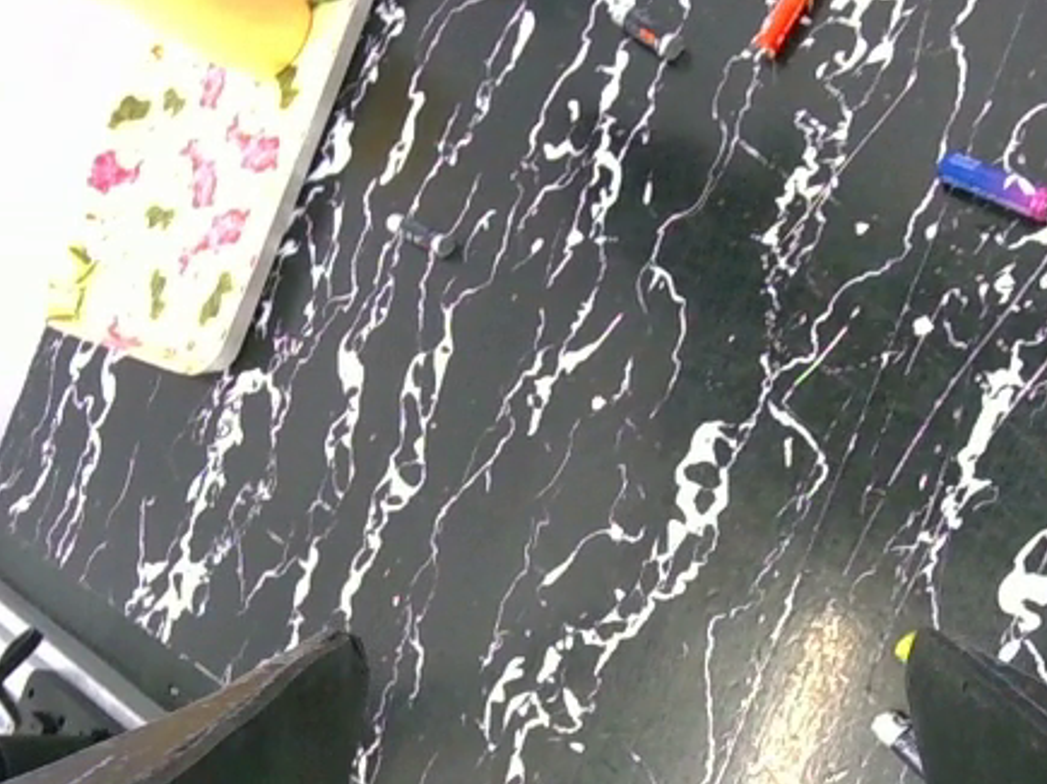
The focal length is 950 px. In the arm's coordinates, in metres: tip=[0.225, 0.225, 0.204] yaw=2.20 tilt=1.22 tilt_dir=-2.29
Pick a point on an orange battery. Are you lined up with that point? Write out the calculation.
Orange battery: pixel (788, 18)
Where the gripper would land, going straight down: (948, 734)
Error right in the image ≈ -0.029 m
Error up in the image ≈ 0.286 m
Image right, in the arm's axes = (cos(yaw), sin(yaw)) = (cos(2.20), sin(2.20)) = (-0.589, 0.808)
Image up, in the arm's axes = (-sin(yaw), cos(yaw)) = (-0.808, -0.589)
Move = error right × image right + error up × image up = -0.029 × (-0.589, 0.808) + 0.286 × (-0.808, -0.589) = (-0.214, -0.192) m
Target = tip + move = (0.225, 0.225) + (-0.214, -0.192) = (0.011, 0.033) m
Distance to move = √((-0.214)² + (-0.192)²) = 0.288 m
Lined up (within 0.02 m)? 0.288 ≥ 0.02, so no
